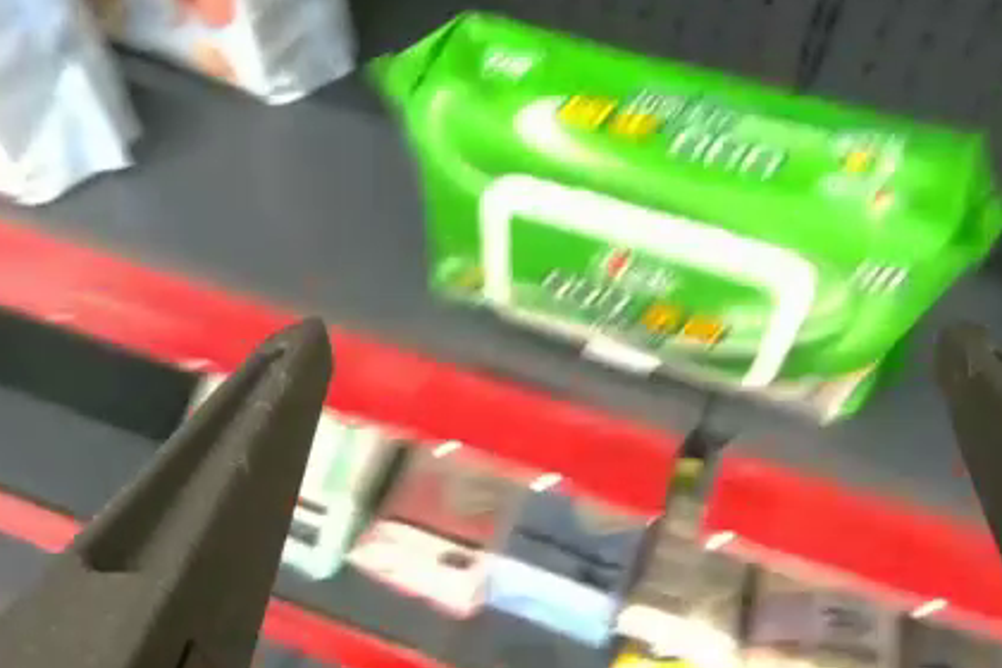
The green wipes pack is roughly 0.116m across.
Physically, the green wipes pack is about 0.184m in length.
